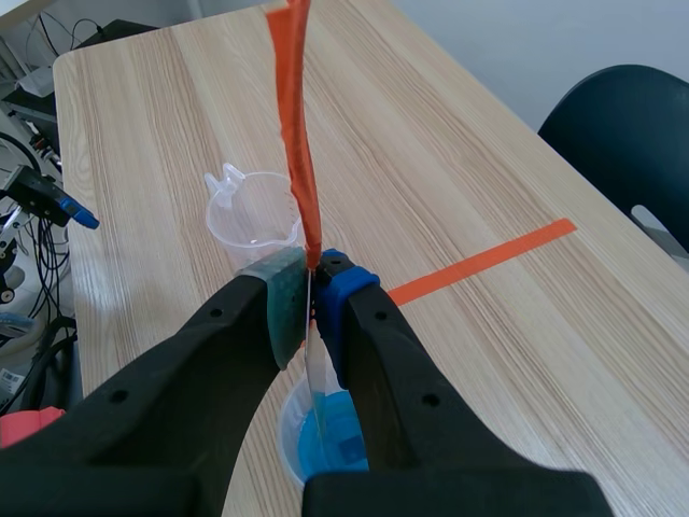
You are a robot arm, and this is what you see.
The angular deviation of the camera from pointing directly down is 33°.
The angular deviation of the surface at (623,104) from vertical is 33°.
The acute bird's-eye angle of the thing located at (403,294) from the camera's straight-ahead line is 71°.
